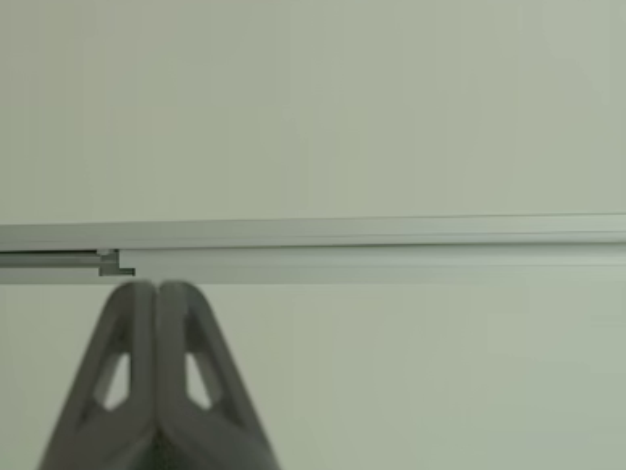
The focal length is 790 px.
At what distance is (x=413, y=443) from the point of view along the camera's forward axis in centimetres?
78.1

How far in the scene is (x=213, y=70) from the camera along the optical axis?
0.618 m

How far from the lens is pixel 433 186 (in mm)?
689

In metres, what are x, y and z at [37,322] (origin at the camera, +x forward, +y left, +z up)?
(0.688, 0.249, -0.081)

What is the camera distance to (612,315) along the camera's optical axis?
0.764 m

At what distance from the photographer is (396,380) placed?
755mm

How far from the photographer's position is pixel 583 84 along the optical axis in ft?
2.177

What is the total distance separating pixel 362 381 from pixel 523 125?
0.268 m

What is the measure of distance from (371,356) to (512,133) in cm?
23.1

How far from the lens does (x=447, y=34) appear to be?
0.635 metres

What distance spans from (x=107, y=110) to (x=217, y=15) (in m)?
0.115

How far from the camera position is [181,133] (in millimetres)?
636

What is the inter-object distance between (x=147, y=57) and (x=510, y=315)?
397mm

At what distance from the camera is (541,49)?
0.649 meters

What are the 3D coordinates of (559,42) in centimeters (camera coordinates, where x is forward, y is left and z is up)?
(64.9, -18.5, 14.6)

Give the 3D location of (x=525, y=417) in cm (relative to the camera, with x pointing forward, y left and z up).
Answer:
(78.7, -19.7, -17.5)
